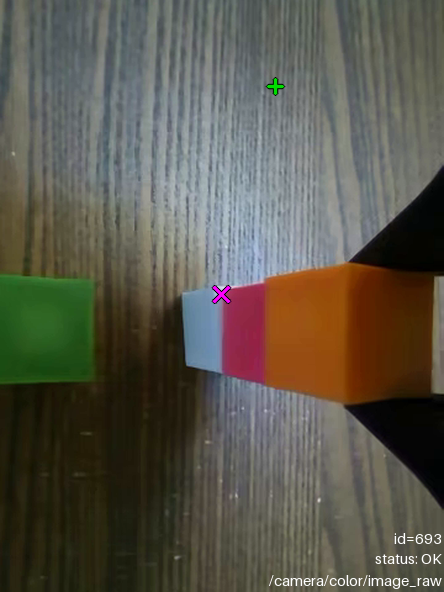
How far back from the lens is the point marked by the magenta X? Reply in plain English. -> The camera depth at the point marked by the magenta X is 4.6 inches.
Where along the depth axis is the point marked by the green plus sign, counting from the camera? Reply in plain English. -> The range from the camera to the point marked by the green plus sign is 6.5 inches.
